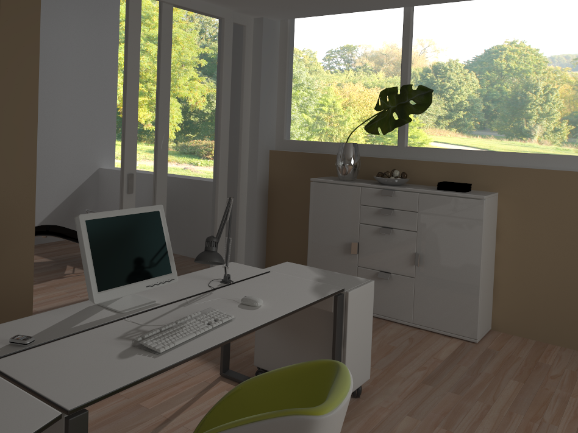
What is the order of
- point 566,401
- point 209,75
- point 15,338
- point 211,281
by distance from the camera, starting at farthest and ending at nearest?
1. point 209,75
2. point 566,401
3. point 211,281
4. point 15,338

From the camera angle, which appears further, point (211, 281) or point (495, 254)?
point (495, 254)

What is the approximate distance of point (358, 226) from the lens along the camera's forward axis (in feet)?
14.9

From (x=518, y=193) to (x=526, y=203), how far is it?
0.29 feet

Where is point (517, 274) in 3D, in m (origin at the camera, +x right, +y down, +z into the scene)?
(1.77, 0.44, 4.22)

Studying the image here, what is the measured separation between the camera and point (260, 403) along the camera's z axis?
6.05ft

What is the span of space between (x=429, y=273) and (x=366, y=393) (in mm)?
1271

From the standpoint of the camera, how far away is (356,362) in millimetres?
3086

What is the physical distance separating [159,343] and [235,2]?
11.1 ft

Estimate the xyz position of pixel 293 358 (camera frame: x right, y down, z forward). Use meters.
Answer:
(0.03, 0.80, 3.18)

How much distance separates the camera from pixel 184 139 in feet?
15.2

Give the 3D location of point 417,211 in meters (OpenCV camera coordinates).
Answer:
(1.01, -0.05, 4.23)

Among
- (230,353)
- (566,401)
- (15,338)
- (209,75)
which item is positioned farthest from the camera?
(209,75)

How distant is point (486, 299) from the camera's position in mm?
4201

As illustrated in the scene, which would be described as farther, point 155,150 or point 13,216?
point 155,150

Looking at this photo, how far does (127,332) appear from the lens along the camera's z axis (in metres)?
2.22

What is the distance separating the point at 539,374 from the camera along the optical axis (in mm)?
3641

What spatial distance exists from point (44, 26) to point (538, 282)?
19.5ft

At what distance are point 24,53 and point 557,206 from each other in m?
3.83

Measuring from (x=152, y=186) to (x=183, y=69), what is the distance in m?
1.03

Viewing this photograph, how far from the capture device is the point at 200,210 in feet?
16.1

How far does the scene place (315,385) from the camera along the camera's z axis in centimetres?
179

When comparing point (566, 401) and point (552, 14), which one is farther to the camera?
point (552, 14)
